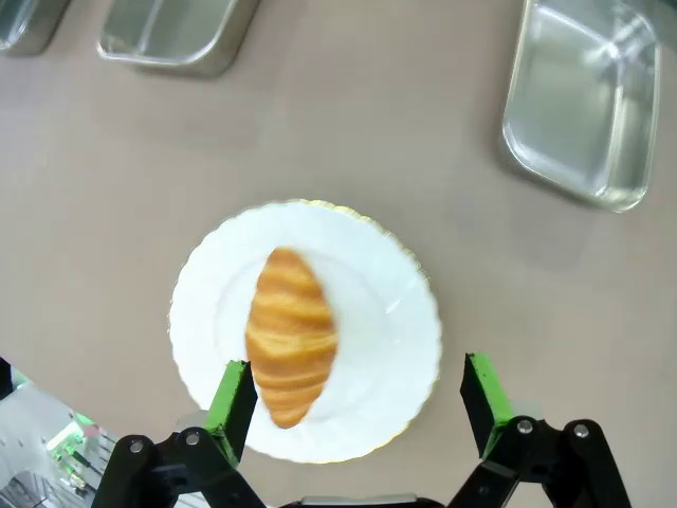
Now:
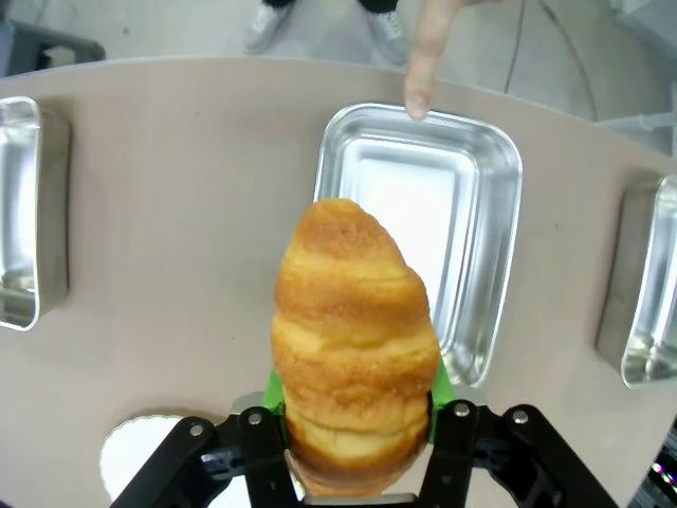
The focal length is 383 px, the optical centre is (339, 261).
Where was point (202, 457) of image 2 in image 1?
on the gripper
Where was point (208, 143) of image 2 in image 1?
out of view
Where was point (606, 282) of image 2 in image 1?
out of view
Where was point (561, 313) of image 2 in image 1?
out of view
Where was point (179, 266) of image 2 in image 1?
[372, 54]
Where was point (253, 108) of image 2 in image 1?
out of view
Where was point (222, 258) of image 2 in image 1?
[418, 57]
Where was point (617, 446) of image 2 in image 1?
out of view
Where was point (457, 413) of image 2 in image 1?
on the gripper
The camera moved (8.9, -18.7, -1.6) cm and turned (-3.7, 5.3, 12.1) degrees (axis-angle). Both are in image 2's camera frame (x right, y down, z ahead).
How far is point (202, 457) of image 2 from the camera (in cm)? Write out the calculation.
In image 1: it moves with the camera, so can't triangulate
Depth by eye ~ 8.8 cm
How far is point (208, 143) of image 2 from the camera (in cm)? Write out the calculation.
In image 1: out of view, so can't triangulate
Depth by eye ~ 26.6 cm
